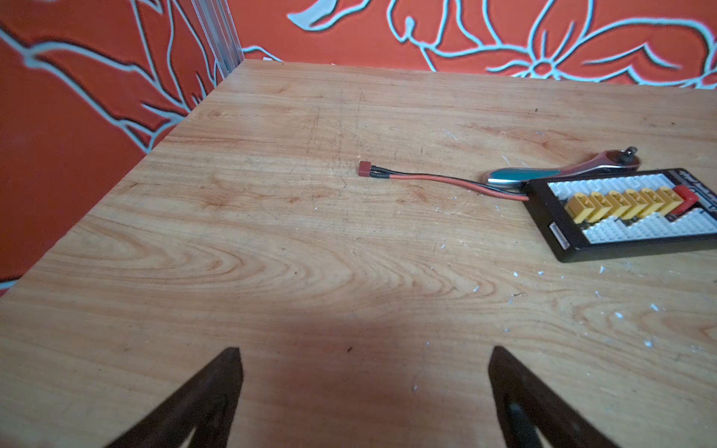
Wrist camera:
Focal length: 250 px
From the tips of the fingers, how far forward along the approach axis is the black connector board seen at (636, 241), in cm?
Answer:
8.9
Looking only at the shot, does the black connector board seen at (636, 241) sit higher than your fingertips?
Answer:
yes
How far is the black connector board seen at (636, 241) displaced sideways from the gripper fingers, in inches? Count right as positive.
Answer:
7.7
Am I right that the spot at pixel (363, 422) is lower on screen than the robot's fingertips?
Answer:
yes
